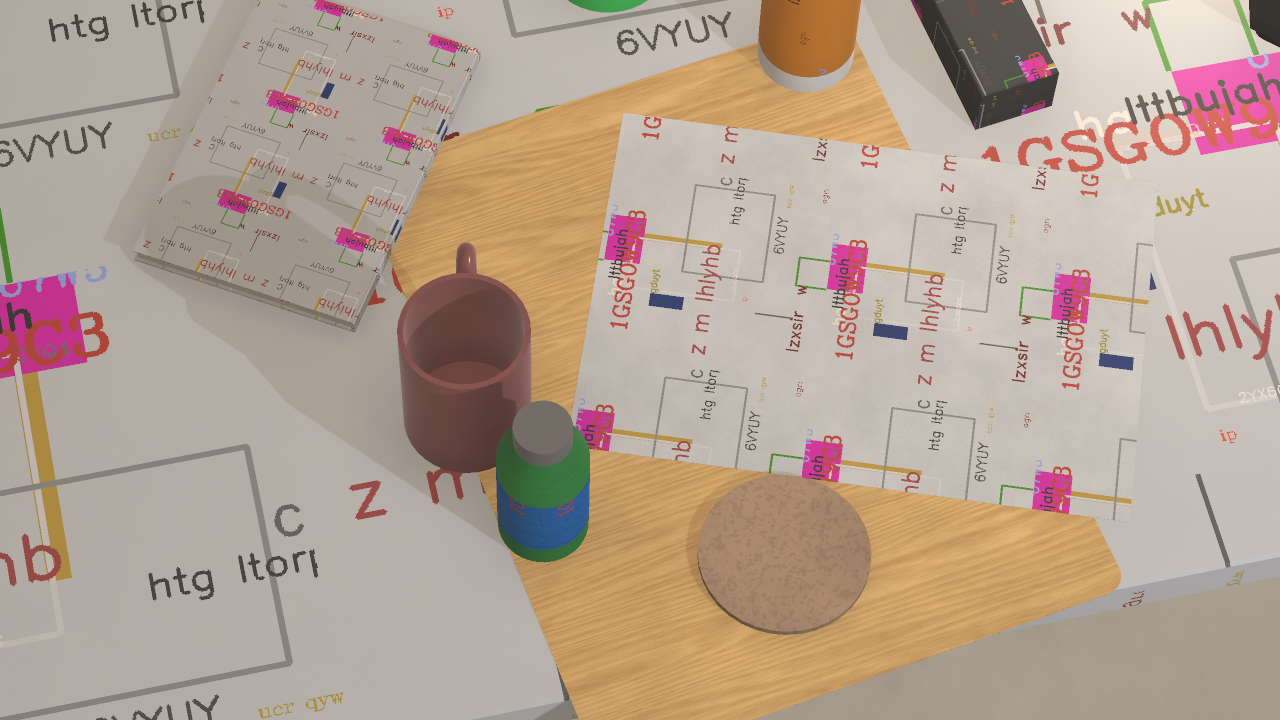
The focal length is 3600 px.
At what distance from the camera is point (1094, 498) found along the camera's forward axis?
1.883 meters

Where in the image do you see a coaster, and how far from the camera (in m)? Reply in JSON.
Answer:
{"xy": [784, 554], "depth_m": 1.859}

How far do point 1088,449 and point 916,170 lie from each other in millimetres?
191

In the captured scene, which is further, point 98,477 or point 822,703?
point 822,703

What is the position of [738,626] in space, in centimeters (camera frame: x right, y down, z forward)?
(5.0, 13.6, 184.3)

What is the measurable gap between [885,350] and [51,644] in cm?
46.5

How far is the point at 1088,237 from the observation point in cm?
196.0

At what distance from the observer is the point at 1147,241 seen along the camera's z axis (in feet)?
6.429

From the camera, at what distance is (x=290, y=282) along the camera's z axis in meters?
1.924

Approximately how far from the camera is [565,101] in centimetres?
199.6

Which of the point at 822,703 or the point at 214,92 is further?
the point at 822,703

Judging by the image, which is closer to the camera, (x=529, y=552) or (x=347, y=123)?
(x=529, y=552)

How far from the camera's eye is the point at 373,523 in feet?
6.127

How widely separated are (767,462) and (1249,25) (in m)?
0.394

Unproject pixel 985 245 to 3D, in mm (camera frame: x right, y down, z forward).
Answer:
(188, -62, 1956)

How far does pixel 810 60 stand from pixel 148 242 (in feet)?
1.226

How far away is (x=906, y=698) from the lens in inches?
98.76

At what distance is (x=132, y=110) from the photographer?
1.987 m
